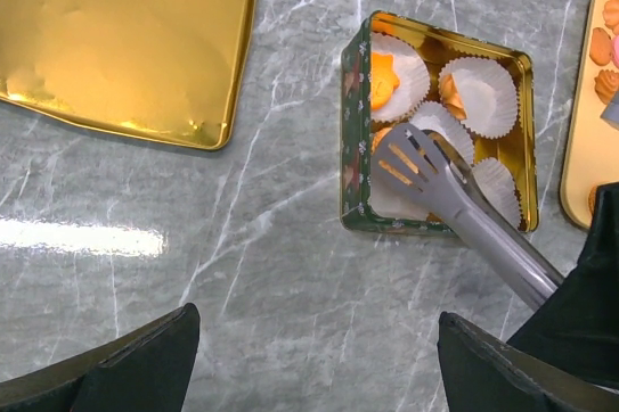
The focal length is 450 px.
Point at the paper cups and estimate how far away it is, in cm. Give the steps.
Location: (485, 87)
Opposite edges: (464, 57), (505, 135)
Span in pixels = √((505 − 464)² + (135 − 57)²) = 88 px
True span ≈ 8.2 cm
Depth = focal length × true span ÷ span in pixels = 450 × 8.2 ÷ 88 = 41.9 cm
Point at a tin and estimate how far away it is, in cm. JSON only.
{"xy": [353, 140], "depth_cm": 35.9}
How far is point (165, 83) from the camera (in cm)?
33.4
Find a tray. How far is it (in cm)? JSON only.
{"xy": [581, 140], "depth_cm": 49.7}
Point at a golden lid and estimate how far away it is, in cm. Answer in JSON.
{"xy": [110, 59], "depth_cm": 32.1}
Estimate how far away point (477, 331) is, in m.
0.12
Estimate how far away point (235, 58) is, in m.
0.35
